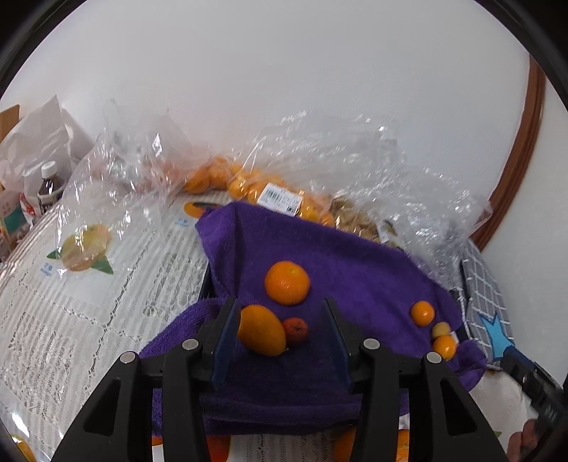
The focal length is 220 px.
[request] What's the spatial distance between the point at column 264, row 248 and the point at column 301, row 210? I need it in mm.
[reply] About 96 mm.
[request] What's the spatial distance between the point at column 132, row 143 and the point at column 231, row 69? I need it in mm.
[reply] About 219 mm.
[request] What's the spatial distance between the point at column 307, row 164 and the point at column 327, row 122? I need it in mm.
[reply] About 77 mm.
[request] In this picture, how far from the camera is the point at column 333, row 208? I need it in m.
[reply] About 0.341 m.
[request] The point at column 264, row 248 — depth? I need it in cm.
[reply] About 24.0 cm.
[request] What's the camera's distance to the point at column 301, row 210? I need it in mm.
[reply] About 304 mm.
